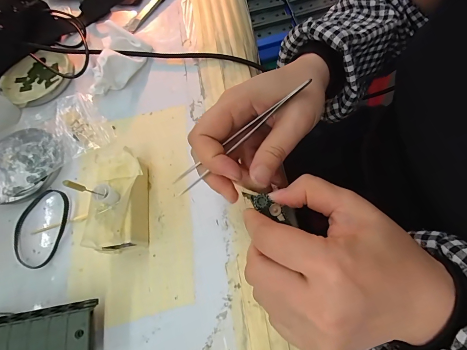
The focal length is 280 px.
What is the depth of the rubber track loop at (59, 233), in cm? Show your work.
Endpoints: (56, 189), (24, 267)
True size ≈ 7.8 cm
Size in pixels = √((56 − 24)² + (267 − 189)²) = 84 px
Depth = focal length × true size / size in pixels = 280 × 7.8 / 84 = 26.0 cm
